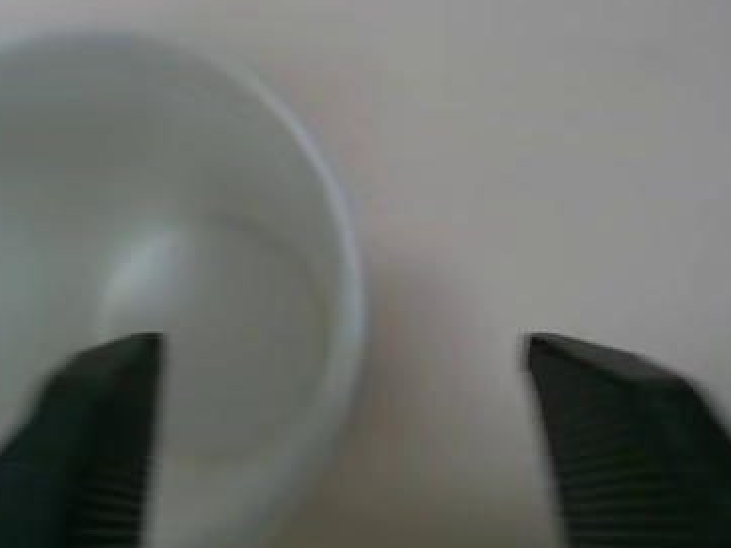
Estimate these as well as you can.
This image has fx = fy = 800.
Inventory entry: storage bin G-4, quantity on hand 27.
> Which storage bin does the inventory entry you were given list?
Bin G-4.
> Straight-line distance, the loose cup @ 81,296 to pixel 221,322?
roughly 32 millimeters
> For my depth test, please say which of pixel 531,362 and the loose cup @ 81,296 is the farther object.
the loose cup @ 81,296
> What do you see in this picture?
A blurry close-up shows a pale, round, open container, probably a cup or bowl, on a plain light surface, with two dark ribbed gripper fingers at the bottom edge.
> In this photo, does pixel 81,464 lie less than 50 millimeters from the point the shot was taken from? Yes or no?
no
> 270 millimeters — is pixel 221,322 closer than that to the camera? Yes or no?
yes
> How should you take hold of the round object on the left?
Gently, by its rim.
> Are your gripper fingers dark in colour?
Yes, they are.
